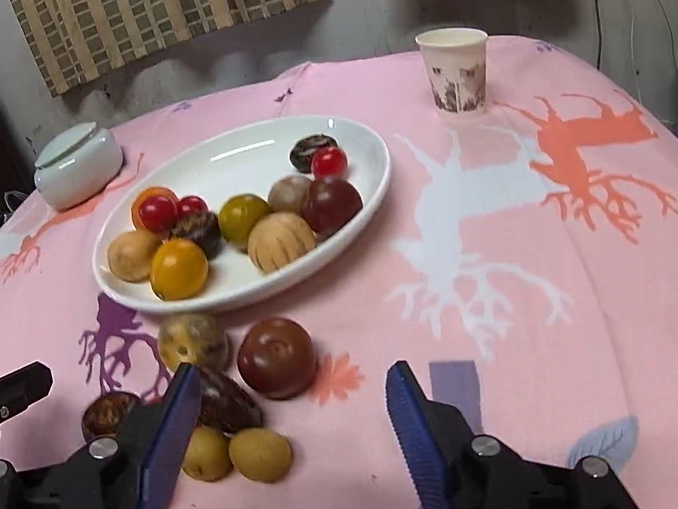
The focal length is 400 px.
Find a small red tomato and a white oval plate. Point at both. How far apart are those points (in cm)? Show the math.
Small red tomato: at (156, 211), depth ≈ 29.1 cm
White oval plate: at (245, 159), depth ≈ 38.9 cm
Gap in the image plane ≈ 8.8 cm
Depth gap = 38.9 − 29.1 = 9.8 cm
Total distance = √(gap in the image plane² + depth gap²) = √(8.8² + 9.8²) = 13.2 cm
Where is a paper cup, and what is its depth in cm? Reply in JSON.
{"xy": [452, 52], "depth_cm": 29.6}
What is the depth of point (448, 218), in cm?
25.6
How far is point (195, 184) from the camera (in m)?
0.389
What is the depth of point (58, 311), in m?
0.311
